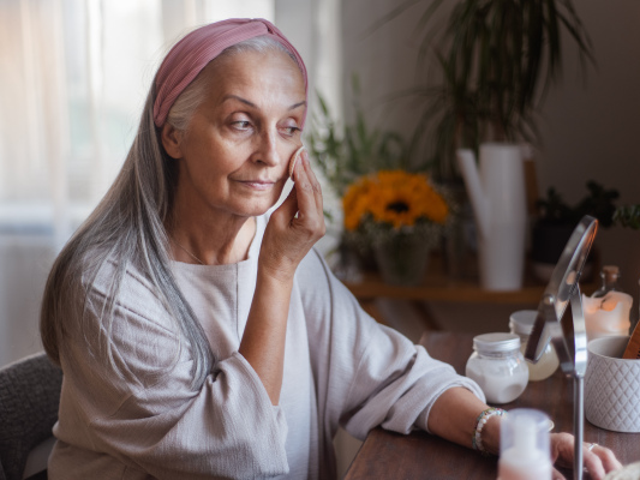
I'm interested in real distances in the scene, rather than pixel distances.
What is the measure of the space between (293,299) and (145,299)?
0.29m

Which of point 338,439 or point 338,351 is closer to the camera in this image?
point 338,351

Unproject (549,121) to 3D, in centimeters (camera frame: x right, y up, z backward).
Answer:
(67, 35, -212)

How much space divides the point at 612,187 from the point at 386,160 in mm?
657

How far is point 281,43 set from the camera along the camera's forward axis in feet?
3.72

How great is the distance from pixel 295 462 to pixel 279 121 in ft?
1.86

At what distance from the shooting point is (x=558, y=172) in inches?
84.5

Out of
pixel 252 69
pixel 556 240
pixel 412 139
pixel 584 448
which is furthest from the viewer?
pixel 412 139

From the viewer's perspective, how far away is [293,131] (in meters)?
1.14

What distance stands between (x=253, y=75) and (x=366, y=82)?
133 centimetres

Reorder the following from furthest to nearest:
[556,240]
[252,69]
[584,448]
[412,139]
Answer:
[412,139] → [556,240] → [252,69] → [584,448]

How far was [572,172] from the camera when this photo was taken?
83.6 inches

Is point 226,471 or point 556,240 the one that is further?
point 556,240

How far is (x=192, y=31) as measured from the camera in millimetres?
1104

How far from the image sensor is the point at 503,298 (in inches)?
75.8

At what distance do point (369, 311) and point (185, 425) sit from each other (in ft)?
3.84

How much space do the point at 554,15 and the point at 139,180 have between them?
47.2 inches

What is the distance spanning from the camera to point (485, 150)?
1.86 metres

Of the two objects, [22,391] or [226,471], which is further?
[22,391]

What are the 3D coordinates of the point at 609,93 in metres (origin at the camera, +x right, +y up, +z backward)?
(0.80, 0.41, -2.01)

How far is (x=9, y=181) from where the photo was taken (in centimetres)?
185

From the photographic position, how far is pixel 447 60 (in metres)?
2.16

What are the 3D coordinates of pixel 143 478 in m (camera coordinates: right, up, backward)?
(-0.26, -0.35, -1.06)
